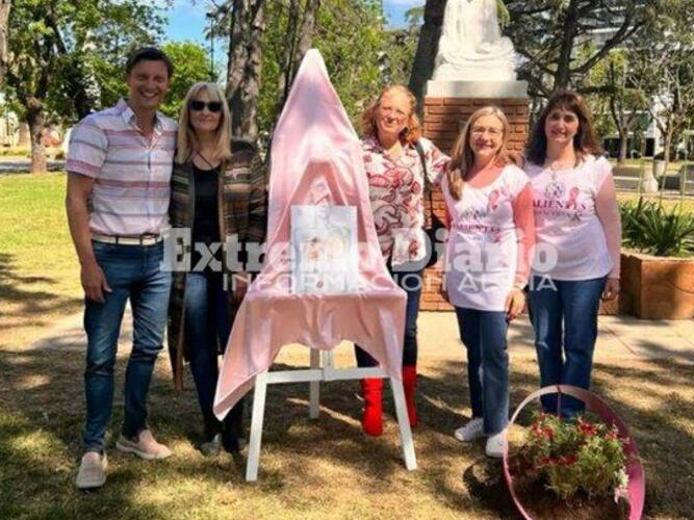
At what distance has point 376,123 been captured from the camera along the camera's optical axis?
3709 millimetres

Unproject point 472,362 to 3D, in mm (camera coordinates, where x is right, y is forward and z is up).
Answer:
(662, 3848, -539)

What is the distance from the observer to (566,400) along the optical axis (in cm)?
378

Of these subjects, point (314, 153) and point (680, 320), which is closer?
point (314, 153)

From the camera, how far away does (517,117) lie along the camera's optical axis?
21.2ft

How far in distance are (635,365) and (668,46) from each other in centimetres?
4430

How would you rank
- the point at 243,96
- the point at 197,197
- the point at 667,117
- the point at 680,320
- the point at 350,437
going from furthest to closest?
the point at 667,117
the point at 243,96
the point at 680,320
the point at 350,437
the point at 197,197

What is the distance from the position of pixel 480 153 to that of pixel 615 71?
51.1 meters

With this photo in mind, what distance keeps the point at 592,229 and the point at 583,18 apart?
26.5m

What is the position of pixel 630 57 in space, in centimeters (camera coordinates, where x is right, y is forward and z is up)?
(1824, 4703, 1305)

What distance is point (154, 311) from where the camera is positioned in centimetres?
334

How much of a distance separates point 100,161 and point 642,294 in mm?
5130

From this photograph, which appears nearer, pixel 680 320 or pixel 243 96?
pixel 680 320

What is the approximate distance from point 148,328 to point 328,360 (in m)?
0.86

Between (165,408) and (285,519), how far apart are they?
1.50 meters

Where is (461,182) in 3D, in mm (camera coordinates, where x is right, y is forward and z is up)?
(549, 3514, 372)

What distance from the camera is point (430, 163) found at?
3.83 meters

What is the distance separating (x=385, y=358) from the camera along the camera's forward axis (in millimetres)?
3406

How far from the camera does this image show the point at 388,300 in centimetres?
335

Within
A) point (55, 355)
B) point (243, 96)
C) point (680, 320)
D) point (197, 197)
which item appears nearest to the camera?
point (197, 197)

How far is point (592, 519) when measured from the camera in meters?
2.92

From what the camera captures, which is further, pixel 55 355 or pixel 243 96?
pixel 243 96

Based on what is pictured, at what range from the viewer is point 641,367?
17.1 feet
